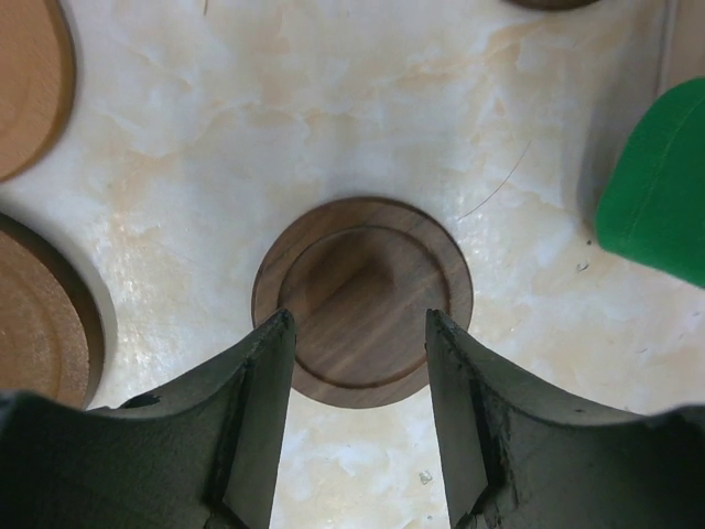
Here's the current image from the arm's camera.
[request] Report the depth value at pixel (387, 274).
[reply] 173 millimetres
[request] I want to know how far pixel (154, 53) is from the camera.
[reply] 147 millimetres
[request] Looking at this photo, what's the depth of pixel (316, 255)?
[reply] 168 millimetres
[request] Which has the larger depth value, pixel (318, 457) or pixel (431, 189)?
[reply] pixel (318, 457)
[request] Which is closer to the camera if you compare pixel (202, 69) and pixel (461, 225)?
[reply] pixel (202, 69)
[request] What's the length of the vector from pixel (431, 189) to pixel (316, 255)?
[reply] 52 millimetres
